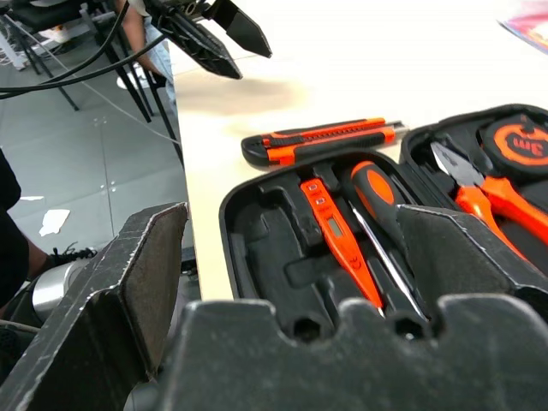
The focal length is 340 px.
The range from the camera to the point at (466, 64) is 395 mm.
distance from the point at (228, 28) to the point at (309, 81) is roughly 110 mm
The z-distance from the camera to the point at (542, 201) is 233 mm.
